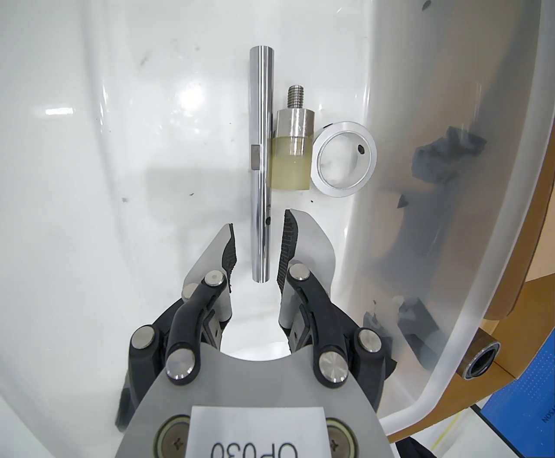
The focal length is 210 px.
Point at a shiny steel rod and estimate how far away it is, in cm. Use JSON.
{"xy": [261, 75], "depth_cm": 12.1}
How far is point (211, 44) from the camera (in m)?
0.12
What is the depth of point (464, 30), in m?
0.09
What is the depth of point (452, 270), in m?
0.11
